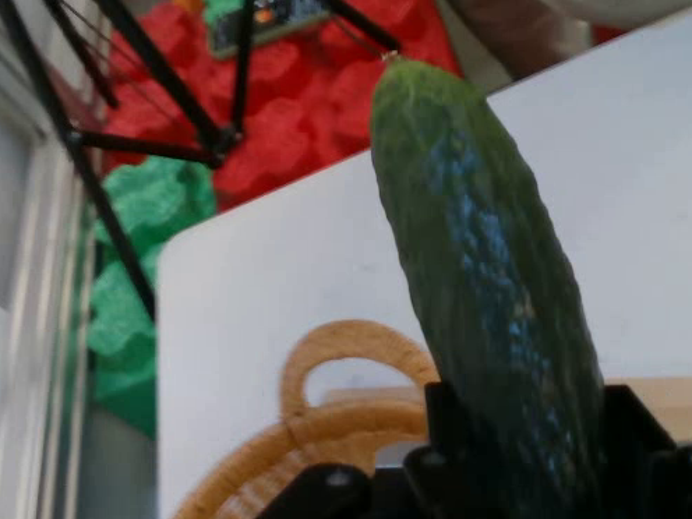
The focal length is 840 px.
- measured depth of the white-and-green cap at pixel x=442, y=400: not found
